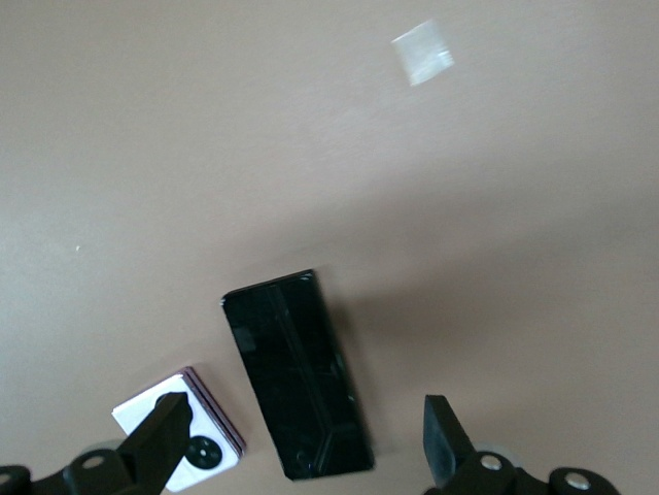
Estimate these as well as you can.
The slim black bar phone at pixel (300, 387) is how far from the lavender-white phone at pixel (201, 418)? Measure in centimeters. Number only.
Answer: 8.2
Determine the distance from the point at (539, 263) to the point at (128, 51). Measure in centimeters. Number only.
Answer: 30.2
depth of the slim black bar phone at pixel (300, 387)
Measure in centimeters. Number only.
Answer: 28.9
Would you say the point at (212, 89) or the lavender-white phone at pixel (201, 418) is farther from the camera?
Answer: lavender-white phone at pixel (201, 418)
how far away is the point at (128, 51) from the camera in this shot
Measure in centimeters. Number only.
Answer: 26.0
Tell me how far into the scene the point at (541, 258) sits, measured from the camera. Measure in centimeters. Number only.
Answer: 25.5
What is the distance between the camera and the point at (582, 398)? Measure in centimeters. Number only.
Answer: 27.1
At what distance from the camera does the point at (539, 263) appear? Measure in centimeters. Number only.
Answer: 25.6
